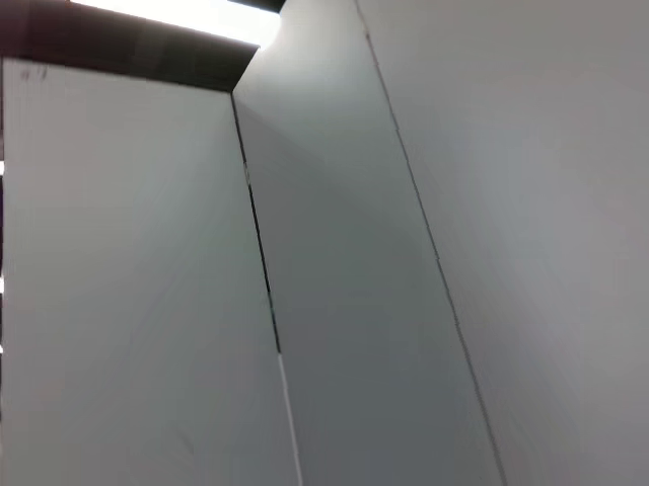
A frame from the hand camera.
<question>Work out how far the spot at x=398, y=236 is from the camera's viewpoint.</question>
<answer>It's roughly 766 mm from the lens.</answer>
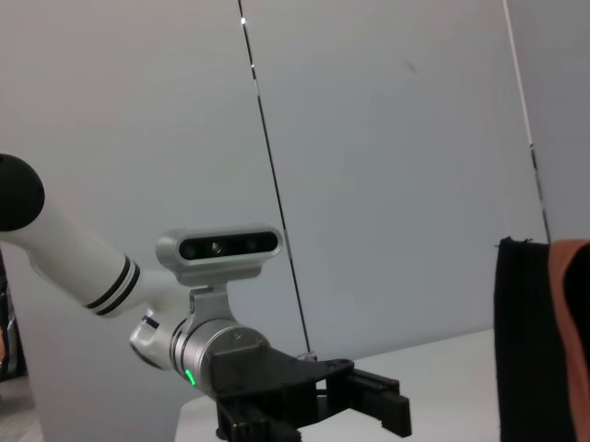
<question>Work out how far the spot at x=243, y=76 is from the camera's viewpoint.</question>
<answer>It's roughly 832 mm from the lens.</answer>
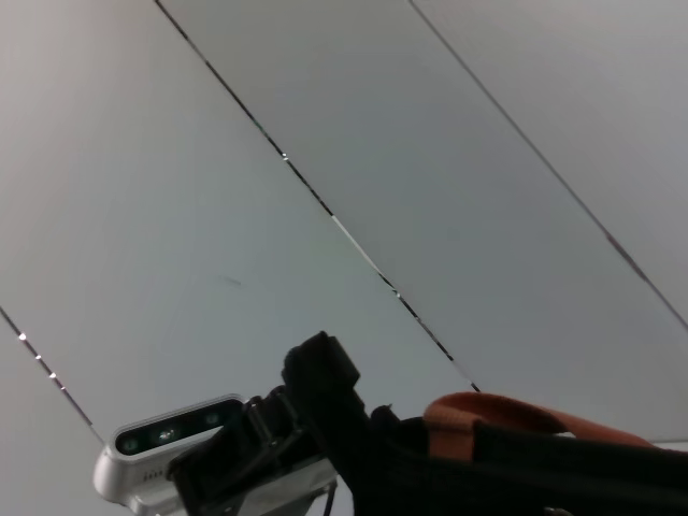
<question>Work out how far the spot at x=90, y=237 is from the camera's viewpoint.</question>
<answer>It's roughly 824 mm from the lens.</answer>
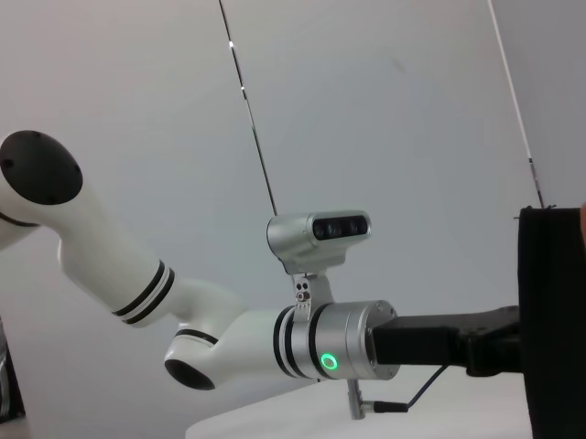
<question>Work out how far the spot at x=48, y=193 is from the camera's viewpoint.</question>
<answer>It's roughly 414 mm from the lens.</answer>
